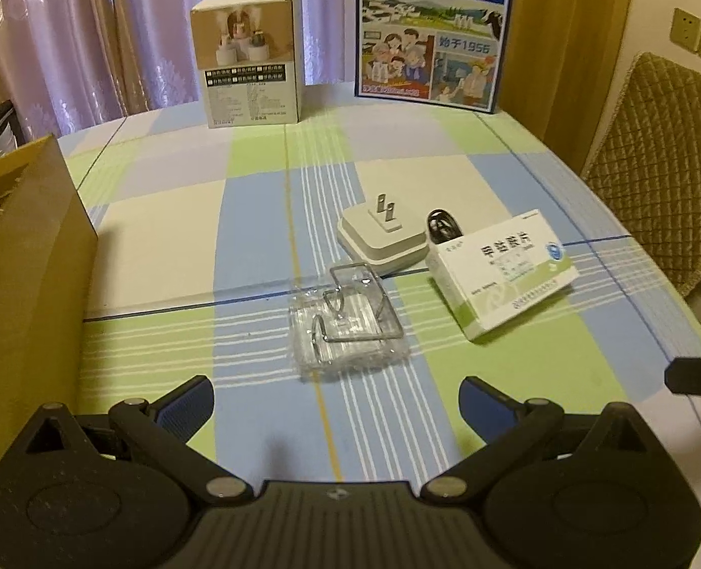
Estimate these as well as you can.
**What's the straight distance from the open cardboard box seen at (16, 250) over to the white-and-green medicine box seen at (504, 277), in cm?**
~33.9 cm

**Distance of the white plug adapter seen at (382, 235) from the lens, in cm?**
I'd say 29.4 cm.

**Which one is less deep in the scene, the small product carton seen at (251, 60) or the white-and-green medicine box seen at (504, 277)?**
The white-and-green medicine box, it seems.

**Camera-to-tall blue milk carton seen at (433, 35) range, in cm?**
Maybe 45.8 cm.

